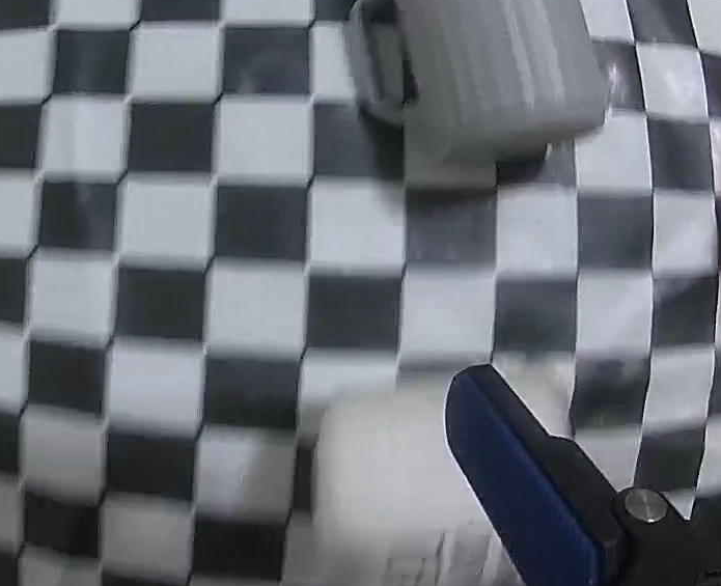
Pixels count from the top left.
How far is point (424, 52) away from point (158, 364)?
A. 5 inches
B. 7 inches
B.
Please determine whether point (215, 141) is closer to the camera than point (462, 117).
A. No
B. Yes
A.
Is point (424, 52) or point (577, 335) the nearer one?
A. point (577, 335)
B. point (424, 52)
B.
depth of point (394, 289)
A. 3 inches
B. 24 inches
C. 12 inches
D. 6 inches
C.
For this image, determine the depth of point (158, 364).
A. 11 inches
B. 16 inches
A.
